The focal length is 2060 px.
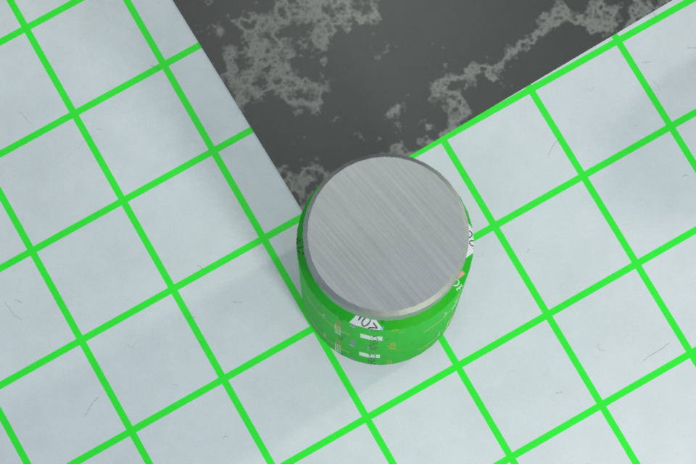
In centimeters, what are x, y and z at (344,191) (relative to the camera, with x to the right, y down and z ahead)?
(-0.1, -1.7, 86.4)

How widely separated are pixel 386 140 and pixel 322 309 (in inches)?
5.81

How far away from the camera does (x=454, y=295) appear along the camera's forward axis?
0.876m

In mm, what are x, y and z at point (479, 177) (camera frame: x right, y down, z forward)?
(64, -26, 1008)

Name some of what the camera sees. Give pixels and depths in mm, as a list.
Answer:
- jar [383, 257]: 859 mm

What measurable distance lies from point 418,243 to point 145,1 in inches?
9.52

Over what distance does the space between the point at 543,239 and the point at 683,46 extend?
121 mm

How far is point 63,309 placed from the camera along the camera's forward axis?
0.994m

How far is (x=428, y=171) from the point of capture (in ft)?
2.841

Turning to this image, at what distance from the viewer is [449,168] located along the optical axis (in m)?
1.008

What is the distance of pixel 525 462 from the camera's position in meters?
0.981

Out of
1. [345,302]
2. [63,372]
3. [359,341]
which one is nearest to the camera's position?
[345,302]

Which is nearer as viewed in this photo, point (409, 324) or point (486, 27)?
point (409, 324)

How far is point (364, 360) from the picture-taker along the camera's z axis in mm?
975

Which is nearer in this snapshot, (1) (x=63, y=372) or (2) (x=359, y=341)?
(2) (x=359, y=341)

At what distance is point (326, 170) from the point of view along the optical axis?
1008 millimetres

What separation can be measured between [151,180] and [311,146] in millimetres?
80

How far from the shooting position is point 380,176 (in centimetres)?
86.5
